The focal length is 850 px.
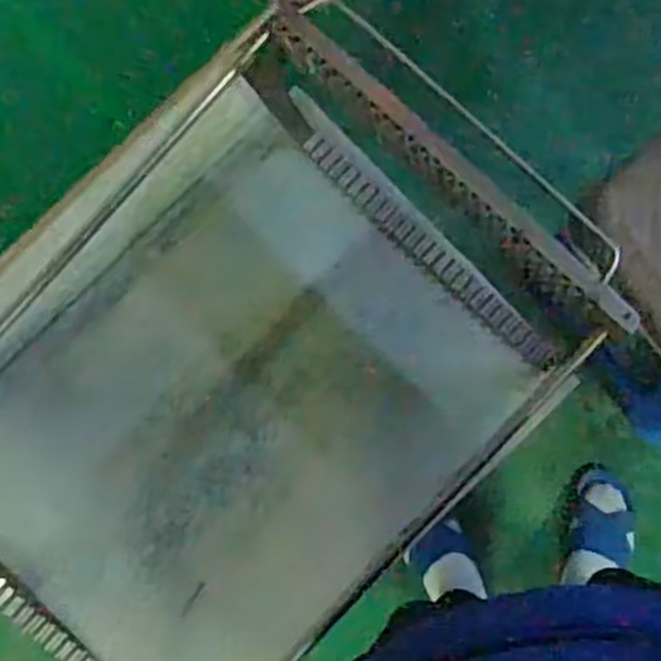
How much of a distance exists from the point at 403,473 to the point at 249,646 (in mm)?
246

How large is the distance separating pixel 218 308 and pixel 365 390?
0.616 ft

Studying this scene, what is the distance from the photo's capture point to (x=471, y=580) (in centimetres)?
131.6

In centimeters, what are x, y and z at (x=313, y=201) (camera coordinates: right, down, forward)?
(-1.6, -13.9, 94.5)

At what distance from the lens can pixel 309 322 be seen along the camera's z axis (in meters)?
0.951

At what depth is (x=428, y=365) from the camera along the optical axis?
2.976 ft

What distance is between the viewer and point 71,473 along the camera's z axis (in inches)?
38.24

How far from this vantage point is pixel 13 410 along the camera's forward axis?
98.0 centimetres

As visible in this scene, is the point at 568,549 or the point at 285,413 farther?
the point at 568,549

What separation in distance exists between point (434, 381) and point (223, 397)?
0.775 ft

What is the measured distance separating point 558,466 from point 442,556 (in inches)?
9.52

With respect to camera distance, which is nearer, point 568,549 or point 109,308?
point 109,308

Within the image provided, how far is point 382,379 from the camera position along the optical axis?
92.5cm

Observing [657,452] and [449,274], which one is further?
[657,452]

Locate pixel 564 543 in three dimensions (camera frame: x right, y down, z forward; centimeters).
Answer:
(38.4, 35.2, 133.8)

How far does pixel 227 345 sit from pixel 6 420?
252 mm

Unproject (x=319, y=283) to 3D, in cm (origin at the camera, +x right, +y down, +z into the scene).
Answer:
(-0.9, -5.0, 94.8)

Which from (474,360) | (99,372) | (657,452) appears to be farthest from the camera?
(657,452)

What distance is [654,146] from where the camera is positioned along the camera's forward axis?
943mm

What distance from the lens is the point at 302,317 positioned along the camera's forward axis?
0.952 m

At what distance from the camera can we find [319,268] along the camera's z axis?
94.7 centimetres

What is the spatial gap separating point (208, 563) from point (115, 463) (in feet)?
0.498

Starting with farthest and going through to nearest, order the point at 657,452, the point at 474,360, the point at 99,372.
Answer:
the point at 657,452 → the point at 99,372 → the point at 474,360
